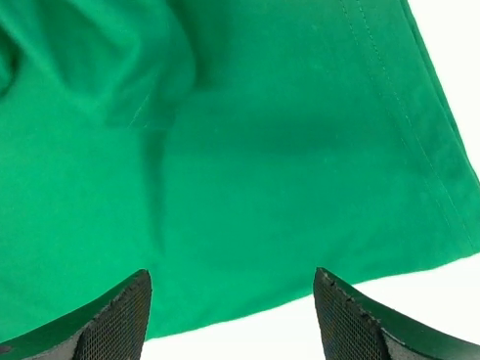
Query: Current distance from fingertips to the green cloth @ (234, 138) in centimetres?
Result: 7.8 cm.
